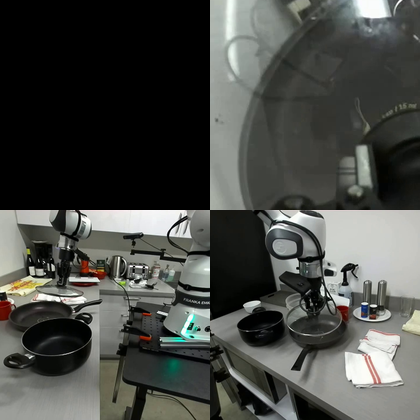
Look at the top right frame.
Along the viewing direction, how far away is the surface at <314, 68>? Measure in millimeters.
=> roughly 216 millimeters
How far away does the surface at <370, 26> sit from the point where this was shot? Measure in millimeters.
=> roughly 211 millimeters
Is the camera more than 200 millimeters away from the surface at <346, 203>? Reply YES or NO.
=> NO
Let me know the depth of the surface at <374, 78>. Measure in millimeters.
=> roughly 213 millimeters
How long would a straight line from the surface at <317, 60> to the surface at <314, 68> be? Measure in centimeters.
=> roughly 0.5 centimeters
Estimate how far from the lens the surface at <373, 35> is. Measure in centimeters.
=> roughly 21.1 centimeters
